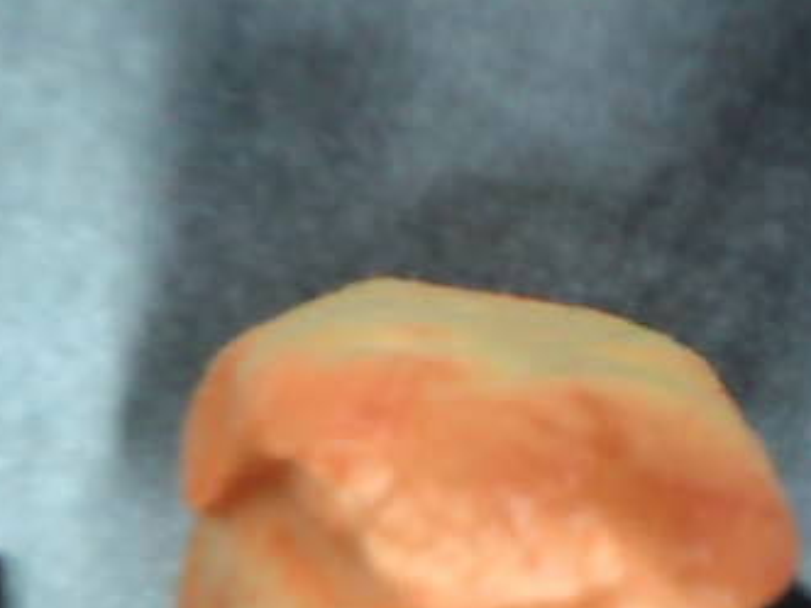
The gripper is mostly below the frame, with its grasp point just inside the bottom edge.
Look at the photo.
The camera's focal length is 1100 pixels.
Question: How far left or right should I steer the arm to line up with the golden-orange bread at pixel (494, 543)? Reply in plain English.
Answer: Should be 0.011 m right.

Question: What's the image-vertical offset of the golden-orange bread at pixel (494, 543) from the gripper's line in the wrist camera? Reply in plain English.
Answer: Estimate: 0.021 m up.

